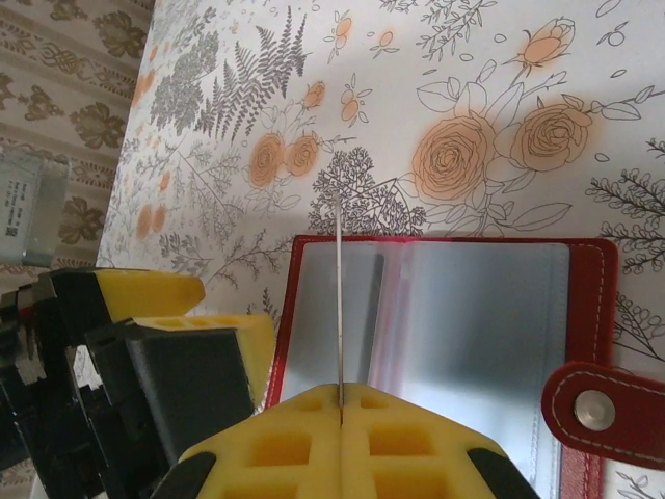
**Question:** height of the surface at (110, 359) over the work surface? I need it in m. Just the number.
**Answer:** 0.106

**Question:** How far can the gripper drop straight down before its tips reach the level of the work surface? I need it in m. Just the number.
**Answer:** 0.080

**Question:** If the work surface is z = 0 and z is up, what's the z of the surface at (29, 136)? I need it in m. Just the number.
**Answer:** 0.091

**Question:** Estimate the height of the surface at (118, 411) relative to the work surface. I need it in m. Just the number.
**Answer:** 0.101

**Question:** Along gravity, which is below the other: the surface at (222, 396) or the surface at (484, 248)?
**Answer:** surface at (484, 248)

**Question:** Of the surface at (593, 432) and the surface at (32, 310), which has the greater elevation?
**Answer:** surface at (32, 310)

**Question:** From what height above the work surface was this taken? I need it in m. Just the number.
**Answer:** 0.153

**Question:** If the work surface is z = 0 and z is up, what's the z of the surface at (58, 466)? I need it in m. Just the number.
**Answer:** 0.109

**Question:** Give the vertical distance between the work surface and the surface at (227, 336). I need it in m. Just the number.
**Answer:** 0.070

